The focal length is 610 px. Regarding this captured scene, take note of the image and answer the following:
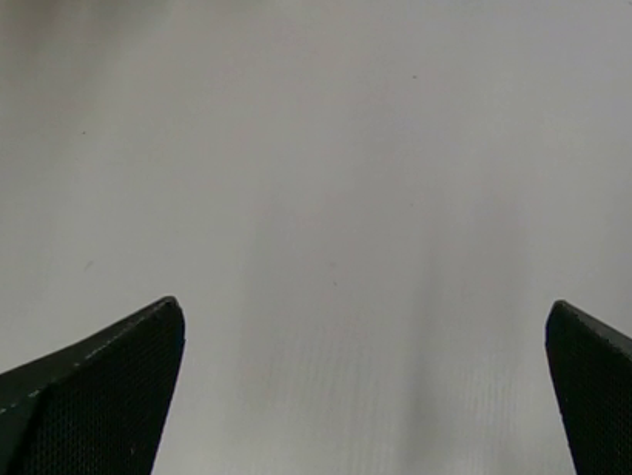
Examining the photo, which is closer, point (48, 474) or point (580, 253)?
point (48, 474)

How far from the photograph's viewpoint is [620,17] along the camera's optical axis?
34.8 centimetres

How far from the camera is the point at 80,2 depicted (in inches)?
20.38

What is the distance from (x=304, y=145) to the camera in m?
0.401

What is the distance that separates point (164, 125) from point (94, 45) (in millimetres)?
110

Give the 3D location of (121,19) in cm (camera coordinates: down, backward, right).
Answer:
(-17.4, -49.5, -15.4)

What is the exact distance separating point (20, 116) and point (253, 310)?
27.2 centimetres

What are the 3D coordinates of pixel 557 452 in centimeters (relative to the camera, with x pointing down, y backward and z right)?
(11.0, -29.7, 12.3)

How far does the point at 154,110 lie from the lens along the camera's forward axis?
1.493 ft

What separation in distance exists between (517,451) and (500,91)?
0.687ft

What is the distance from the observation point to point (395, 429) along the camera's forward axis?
32.9cm

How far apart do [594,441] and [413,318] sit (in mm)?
230

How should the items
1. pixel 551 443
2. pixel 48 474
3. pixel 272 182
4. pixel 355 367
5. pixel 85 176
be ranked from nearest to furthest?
pixel 48 474 < pixel 551 443 < pixel 355 367 < pixel 272 182 < pixel 85 176

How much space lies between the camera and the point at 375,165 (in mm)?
379

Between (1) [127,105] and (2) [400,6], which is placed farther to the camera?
(1) [127,105]

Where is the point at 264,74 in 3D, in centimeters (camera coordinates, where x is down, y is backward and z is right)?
(-11.4, -42.9, -3.5)

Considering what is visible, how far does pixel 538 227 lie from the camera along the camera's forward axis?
1.087 feet

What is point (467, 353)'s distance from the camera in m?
0.326

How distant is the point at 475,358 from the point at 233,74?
0.260 meters

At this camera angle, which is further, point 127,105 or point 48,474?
point 127,105

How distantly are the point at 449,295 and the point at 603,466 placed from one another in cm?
23.3

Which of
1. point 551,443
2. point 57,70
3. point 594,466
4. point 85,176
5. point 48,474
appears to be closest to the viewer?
point 48,474

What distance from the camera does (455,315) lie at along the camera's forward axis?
1.098 ft
